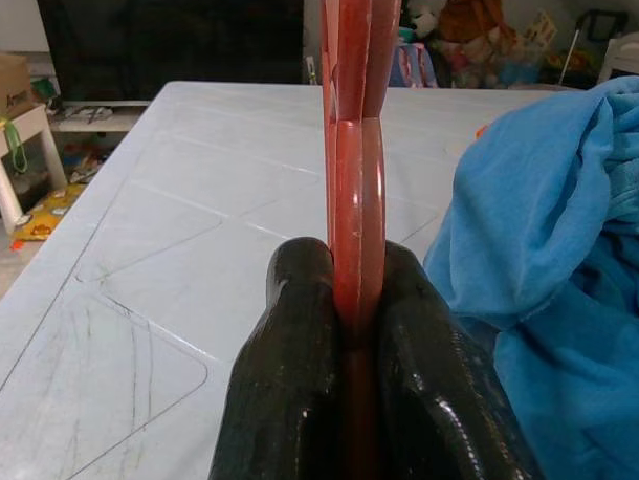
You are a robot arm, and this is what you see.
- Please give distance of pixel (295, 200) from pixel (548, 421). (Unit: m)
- That's roughly 0.246 m.
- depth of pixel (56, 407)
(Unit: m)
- 0.178 m from the camera.
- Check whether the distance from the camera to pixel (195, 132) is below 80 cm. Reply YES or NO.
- YES
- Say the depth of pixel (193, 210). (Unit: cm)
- Approximately 33.5 cm.
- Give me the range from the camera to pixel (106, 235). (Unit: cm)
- Close to 30.0 cm.
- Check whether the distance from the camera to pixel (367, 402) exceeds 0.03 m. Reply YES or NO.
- YES
